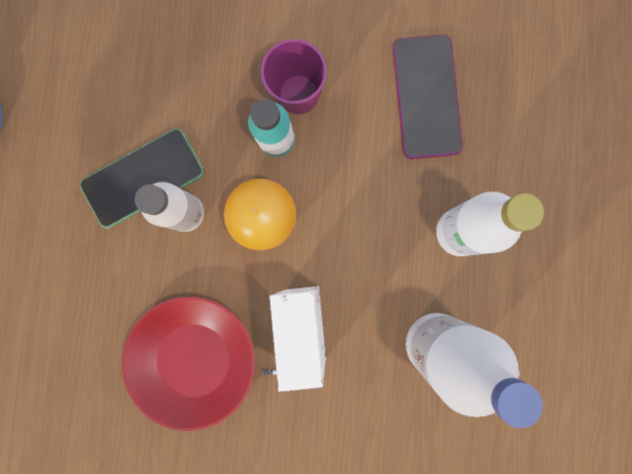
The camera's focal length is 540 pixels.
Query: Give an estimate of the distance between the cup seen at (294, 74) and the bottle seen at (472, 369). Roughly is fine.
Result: roughly 42cm
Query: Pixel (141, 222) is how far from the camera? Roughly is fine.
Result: roughly 68cm
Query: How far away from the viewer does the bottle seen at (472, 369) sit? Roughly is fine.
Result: roughly 43cm
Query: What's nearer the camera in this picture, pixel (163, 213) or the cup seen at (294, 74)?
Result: pixel (163, 213)
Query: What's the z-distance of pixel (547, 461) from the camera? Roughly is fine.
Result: roughly 65cm
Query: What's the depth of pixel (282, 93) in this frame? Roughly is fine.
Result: roughly 68cm
